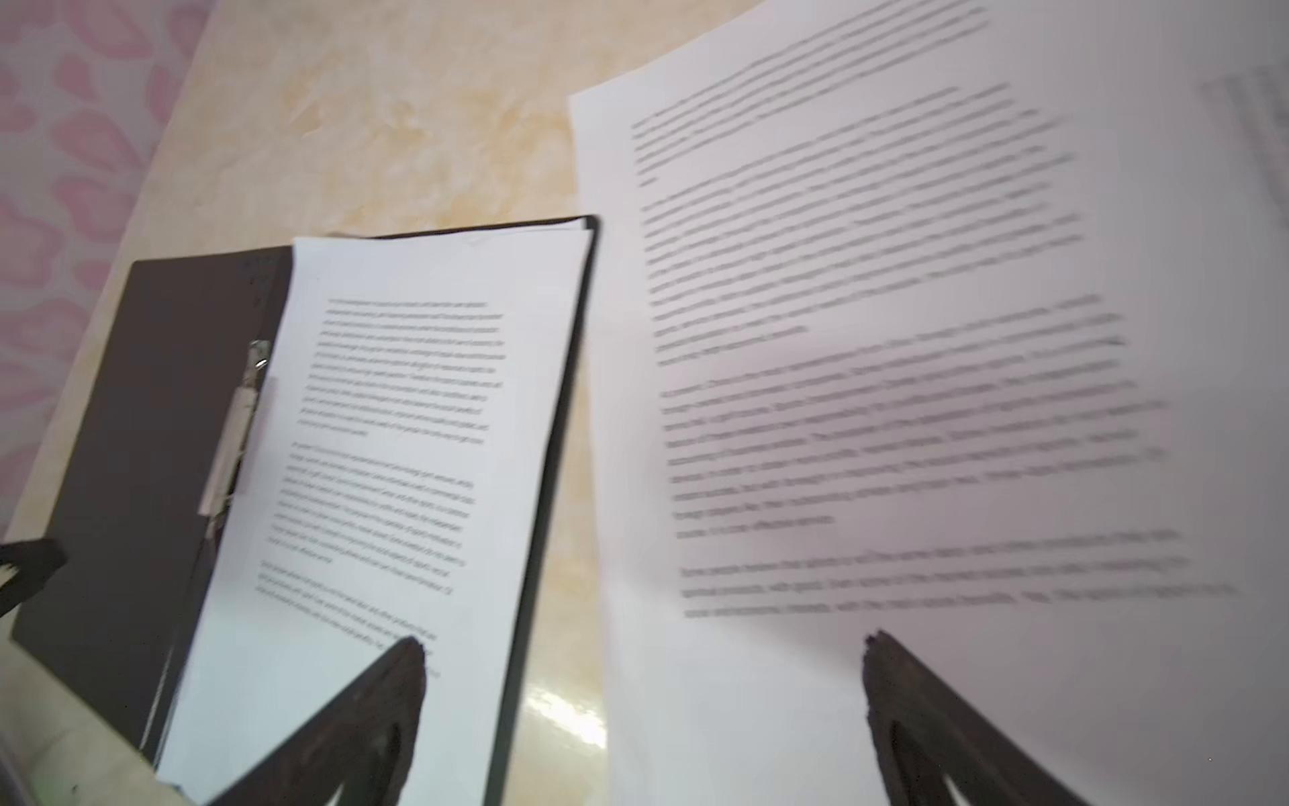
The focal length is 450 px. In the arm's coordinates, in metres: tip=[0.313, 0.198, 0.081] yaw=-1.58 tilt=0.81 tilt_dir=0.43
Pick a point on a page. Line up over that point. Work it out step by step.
Page: pixel (937, 334)
Where the gripper would land: (719, 609)
Gap right in the image: about 0.077 m
Gap up in the image: about 0.083 m
Image right, in the arm's axes = (cos(yaw), sin(yaw)) = (cos(-1.58), sin(-1.58)) = (-0.009, -1.000)
Image up, in the arm's axes = (-sin(yaw), cos(yaw)) = (1.000, -0.009)
Move = gap right * image right + gap up * image up = 0.077 * (-0.009, -1.000) + 0.083 * (1.000, -0.009) = (0.082, -0.078) m
Goal = tip + move = (0.313, 0.198) + (0.082, -0.078) = (0.395, 0.120) m
Distance to move = sqrt(0.082^2 + (-0.078)^2) = 0.113 m
Already lined up (within 0.02 m)? 0.113 >= 0.02, so no
